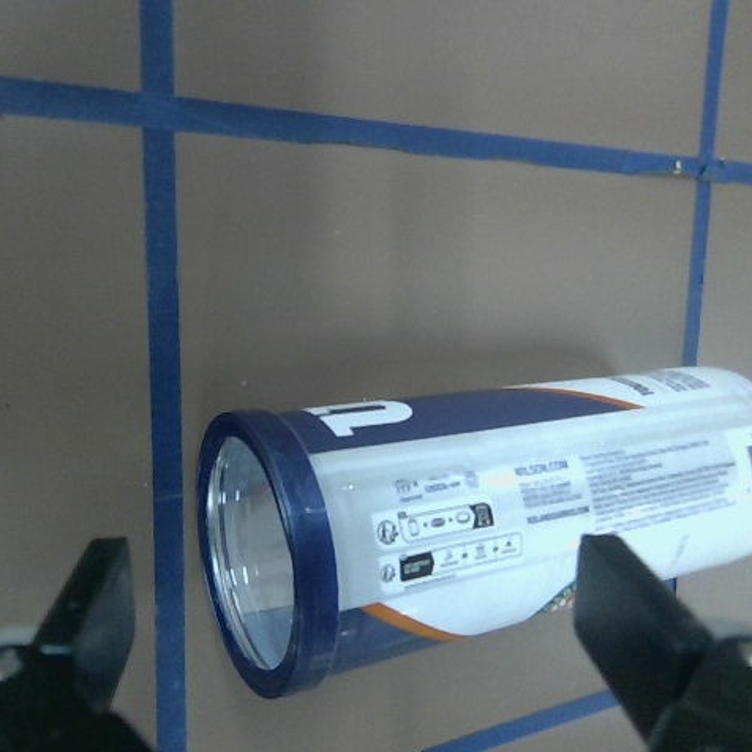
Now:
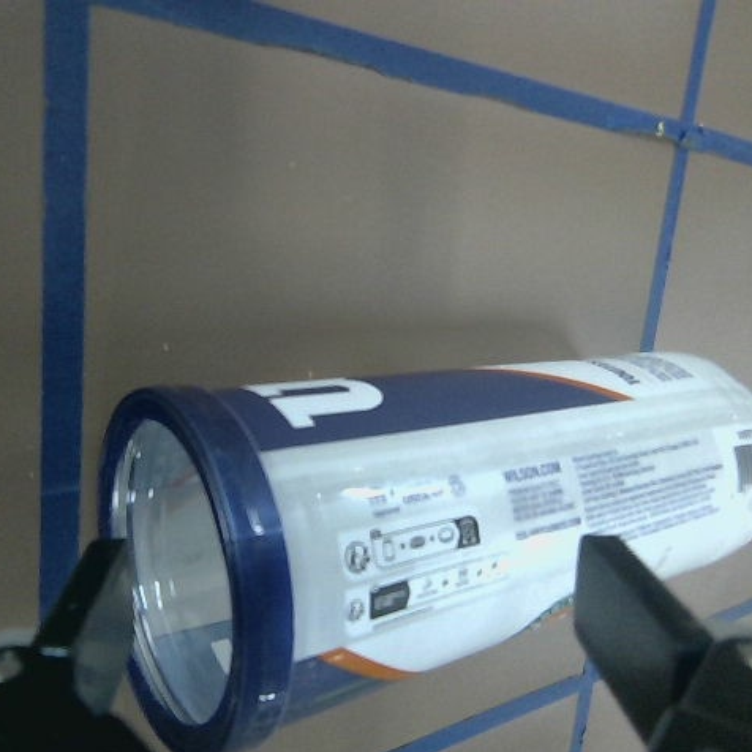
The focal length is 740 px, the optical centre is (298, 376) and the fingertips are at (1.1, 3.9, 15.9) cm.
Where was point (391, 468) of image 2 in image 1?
[415, 465]
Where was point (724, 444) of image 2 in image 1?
[736, 444]
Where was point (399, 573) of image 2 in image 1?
[424, 546]
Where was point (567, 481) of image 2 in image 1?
[575, 475]
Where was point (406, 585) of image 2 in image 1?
[430, 556]
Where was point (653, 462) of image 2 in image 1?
[660, 460]
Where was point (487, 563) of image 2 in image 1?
[501, 541]
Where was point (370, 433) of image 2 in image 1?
[400, 439]
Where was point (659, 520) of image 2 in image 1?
[670, 510]
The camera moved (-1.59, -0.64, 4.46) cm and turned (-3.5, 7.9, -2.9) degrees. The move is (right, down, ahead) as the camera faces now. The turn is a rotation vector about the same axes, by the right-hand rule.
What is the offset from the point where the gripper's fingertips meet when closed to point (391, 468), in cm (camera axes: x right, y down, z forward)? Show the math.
Match in image 1: (415, 465)
Lens distortion: small
Without the rotation = (415, 465) rotated by (3.5, -7.9, 2.9) degrees = (308, 422)
Disparity in x = 308 - 391 = -83 px
Pixels from centre = 308 - 298 = 10 px
Depth = (focal length * move right - pixels from centre * move ahead) / disparity = (740 * (-1.59) - 10 * 4.46) / (-83) = (-1176.6 - 44.6) / (-83) = -1221.2 / (-83) = 14.7 cm
Right of the camera = (x - centre x) * depth / focal length = (391 - 298) * 14.7 / 740 = 1.8 cm
Down from the camera = (y - centre y) * depth / focal length = (468 - 376) * 14.7 / 740 = 1.8 cm
Offset = (right, down, depth) - fingertips = (1.8, 1.8, 14.7) - (1.1, 3.9, 15.9) = (0.7, -2.1, -1.2) cm
If I closed now, would that point be between the fingertips? no
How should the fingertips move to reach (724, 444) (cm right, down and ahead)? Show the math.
Match in image 1: (736, 444)
Lens distortion: small
Without the rotation = (736, 444) rotated by (3.5, -7.9, 2.9) degrees = (604, 414)
Disparity in x = 604 - 724 = -120 px
Pixels from centre = 604 - 298 = 306 px
Depth = (focal length * move right - pixels from centre * move ahead) / disparity = (740 * (-1.59) - 306 * 4.46) / (-120) = (-1176.6 - 1364.76) / (-120) = -2541.36 / (-120) = 21.2 cm
Right of the camera = (x - centre x) * depth / focal length = (724 - 298) * 21.2 / 740 = 12.2 cm
Down from the camera = (y - centre y) * depth / focal length = (444 - 376) * 21.2 / 740 = 1.9 cm
Offset = (right, down, depth) - fingertips = (12.2, 1.9, 21.2) - (1.1, 3.9, 15.9) = (11.1, -2.0, 5.3) cm
If I closed now, would that point be between the fingertips? no
